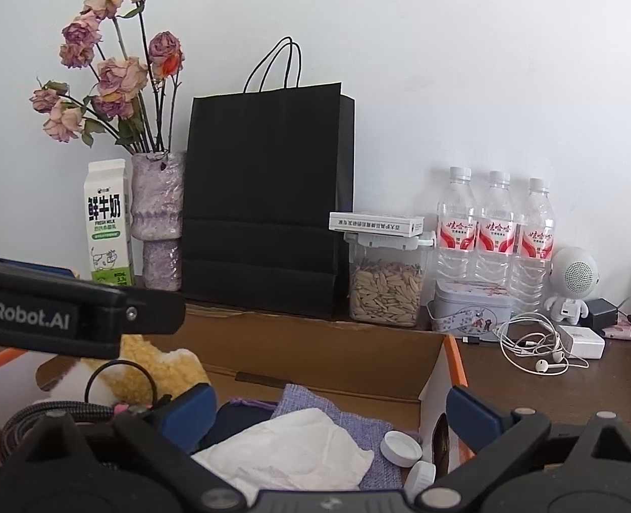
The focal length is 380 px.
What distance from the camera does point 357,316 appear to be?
51.5 cm

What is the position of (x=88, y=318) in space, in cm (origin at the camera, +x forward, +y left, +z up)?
(9.0, 6.4, -1.5)

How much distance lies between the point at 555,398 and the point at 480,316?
0.526 ft

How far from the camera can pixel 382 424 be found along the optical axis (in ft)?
0.87

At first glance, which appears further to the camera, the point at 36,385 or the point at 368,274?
the point at 368,274

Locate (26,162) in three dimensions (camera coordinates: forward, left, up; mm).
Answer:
(833, 842, 302)

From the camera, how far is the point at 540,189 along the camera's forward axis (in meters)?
0.49

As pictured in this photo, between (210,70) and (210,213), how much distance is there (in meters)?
0.30

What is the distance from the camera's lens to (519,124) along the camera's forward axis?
508mm

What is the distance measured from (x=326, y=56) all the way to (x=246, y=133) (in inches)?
7.93

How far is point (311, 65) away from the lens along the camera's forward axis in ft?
1.92

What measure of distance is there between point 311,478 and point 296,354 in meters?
0.16

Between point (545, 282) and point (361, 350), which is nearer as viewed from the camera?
point (361, 350)

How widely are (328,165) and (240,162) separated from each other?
0.450ft

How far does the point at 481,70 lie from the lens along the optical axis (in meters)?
0.51

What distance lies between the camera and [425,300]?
0.54 metres

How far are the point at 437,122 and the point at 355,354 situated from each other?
0.41 m

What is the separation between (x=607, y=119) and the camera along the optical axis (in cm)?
45.6

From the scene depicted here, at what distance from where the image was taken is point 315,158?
1.629 feet

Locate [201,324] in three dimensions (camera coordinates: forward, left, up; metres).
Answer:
(0.350, 0.111, -0.064)

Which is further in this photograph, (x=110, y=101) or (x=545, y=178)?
(x=545, y=178)
